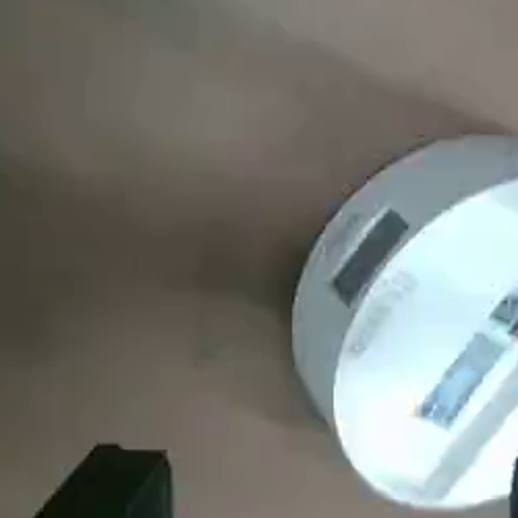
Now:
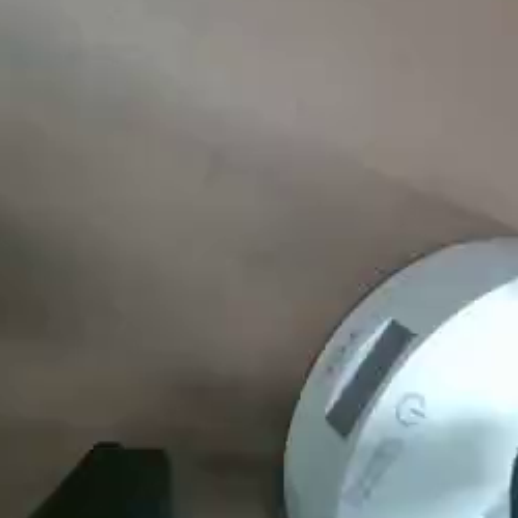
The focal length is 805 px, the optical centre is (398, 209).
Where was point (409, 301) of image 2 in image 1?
[404, 193]
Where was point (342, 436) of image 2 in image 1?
[345, 301]
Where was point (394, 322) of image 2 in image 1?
[391, 210]
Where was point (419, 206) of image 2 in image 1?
[417, 106]
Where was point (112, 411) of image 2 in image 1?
[156, 268]
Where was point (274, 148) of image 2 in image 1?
[296, 55]
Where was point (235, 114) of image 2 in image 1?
[264, 26]
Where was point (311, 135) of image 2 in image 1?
[329, 44]
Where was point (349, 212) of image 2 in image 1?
[357, 110]
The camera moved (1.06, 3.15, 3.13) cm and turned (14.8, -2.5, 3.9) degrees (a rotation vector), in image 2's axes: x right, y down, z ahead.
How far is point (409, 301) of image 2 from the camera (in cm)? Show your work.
Match in image 1: (404, 193)
Lens distortion: small
Without the rotation = (404, 193) rotated by (-14.8, 2.5, -3.9) degrees = (446, 403)
Disparity in y = 403 − 301 = 102 px
Pixels from centre = 403 − 209 = 194 px
Depth = (focal length × move down − pixels from centre × move ahead) ÷ disparity = (805 × 3.15 − 194 × 3.13) ÷ 102 = (2535.75 − 607.22) ÷ 102 = 1928.53 ÷ 102 = 18.9 cm
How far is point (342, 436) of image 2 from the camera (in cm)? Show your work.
Match in image 1: (345, 301)
Lens distortion: small
Without the rotation = (345, 301) rotated by (-14.8, 2.5, -3.9) degrees = (392, 525)
Disparity in y = 525 − 436 = 89 px
Pixels from centre = 525 − 209 = 316 px
Depth = (focal length × move down − pixels from centre × move ahead) ÷ disparity = (805 × 3.15 − 316 × 3.13) ÷ 89 = (2535.75 − 989.08) ÷ 89 = 1546.67 ÷ 89 = 17.4 cm
